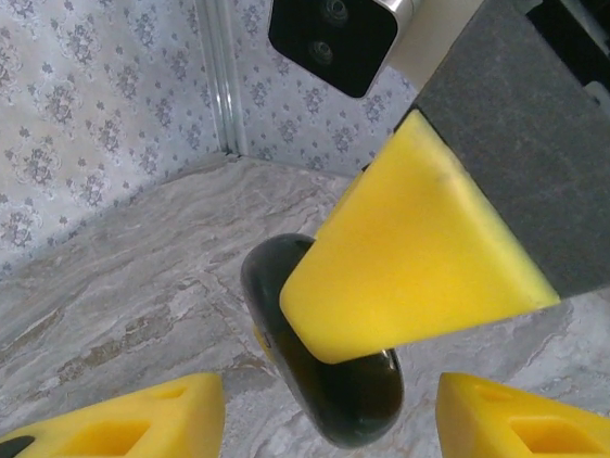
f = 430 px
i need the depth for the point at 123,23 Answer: About 641 millimeters.
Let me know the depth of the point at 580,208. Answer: About 62 millimeters.
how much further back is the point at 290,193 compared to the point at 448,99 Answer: About 621 millimeters.
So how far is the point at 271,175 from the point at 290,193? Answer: About 75 millimeters.
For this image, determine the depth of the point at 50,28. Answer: About 555 millimeters.
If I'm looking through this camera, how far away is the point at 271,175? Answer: About 742 millimeters.
